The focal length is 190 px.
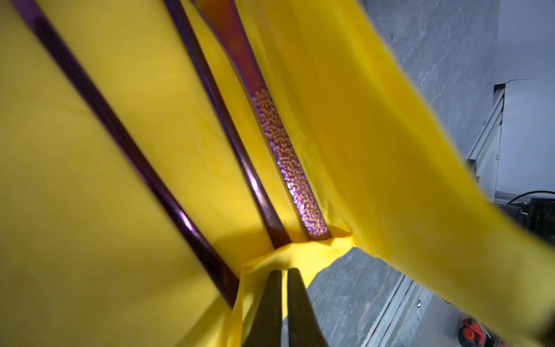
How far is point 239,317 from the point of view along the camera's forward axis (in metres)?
0.090

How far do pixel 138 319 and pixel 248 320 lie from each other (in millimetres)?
44

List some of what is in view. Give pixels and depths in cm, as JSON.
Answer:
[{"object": "napkin", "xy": [105, 165], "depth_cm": 6.0}]

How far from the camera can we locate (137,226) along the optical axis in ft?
0.220

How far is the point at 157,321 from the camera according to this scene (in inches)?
2.95

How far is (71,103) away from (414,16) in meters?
0.218

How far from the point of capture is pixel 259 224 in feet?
0.315

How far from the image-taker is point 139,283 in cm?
7.0

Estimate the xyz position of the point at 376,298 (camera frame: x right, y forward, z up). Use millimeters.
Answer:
(93, 190, -116)

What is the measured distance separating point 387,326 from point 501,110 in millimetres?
498

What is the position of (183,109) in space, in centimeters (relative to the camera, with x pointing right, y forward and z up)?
(-3.5, 7.0, 2.1)

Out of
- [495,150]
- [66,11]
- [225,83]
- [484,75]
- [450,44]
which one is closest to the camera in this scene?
[66,11]

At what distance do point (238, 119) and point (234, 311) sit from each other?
83 millimetres

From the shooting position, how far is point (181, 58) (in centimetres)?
6.7

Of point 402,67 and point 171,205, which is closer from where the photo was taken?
point 171,205

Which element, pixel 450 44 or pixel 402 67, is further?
pixel 450 44

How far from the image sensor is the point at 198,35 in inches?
2.74

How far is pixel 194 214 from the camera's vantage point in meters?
0.078
